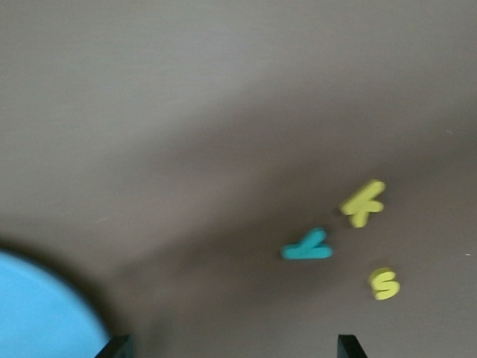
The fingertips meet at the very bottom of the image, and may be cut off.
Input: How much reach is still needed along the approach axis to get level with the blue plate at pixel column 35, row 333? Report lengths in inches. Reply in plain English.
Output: Counting only the direction the gripper points, the blue plate at pixel column 35, row 333 is ahead of the jaw tips by 3.6 in.
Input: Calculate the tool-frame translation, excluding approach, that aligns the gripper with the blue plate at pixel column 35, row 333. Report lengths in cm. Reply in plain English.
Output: To line the gripper up with the blue plate at pixel column 35, row 333 in its own frame, it should move 15.7 cm left and 3.8 cm down.
